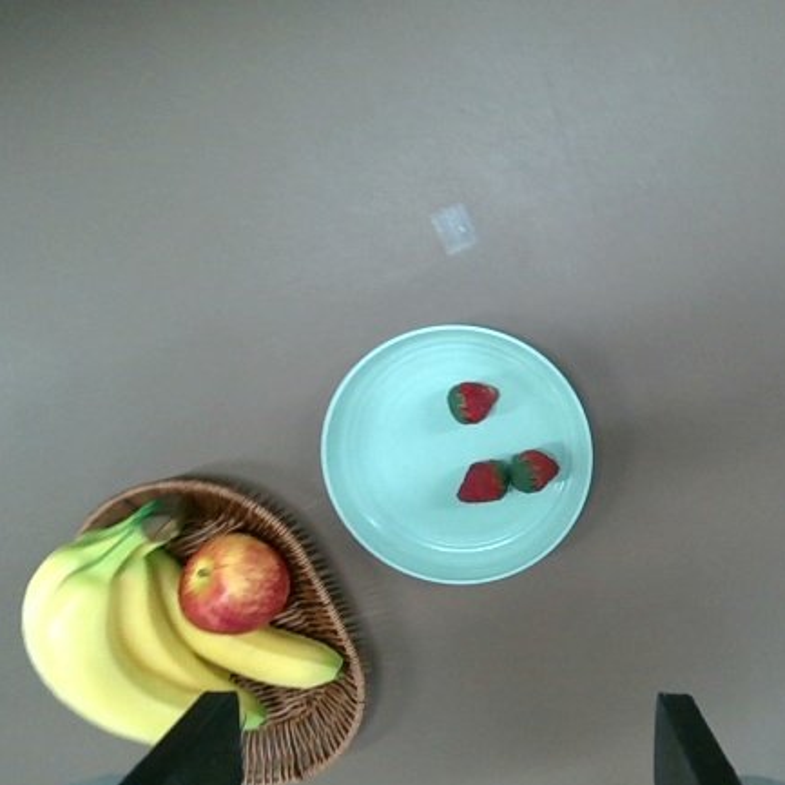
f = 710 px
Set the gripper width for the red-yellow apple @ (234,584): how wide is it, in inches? About 3.1 in, judging by the image.
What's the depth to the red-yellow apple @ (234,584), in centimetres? Its depth is about 50.4 cm.
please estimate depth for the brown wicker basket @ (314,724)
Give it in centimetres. It's about 59.3 cm away.
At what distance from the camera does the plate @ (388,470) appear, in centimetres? 53.8 cm from the camera.
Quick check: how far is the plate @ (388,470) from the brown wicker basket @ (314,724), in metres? Best guess: 0.236 m.
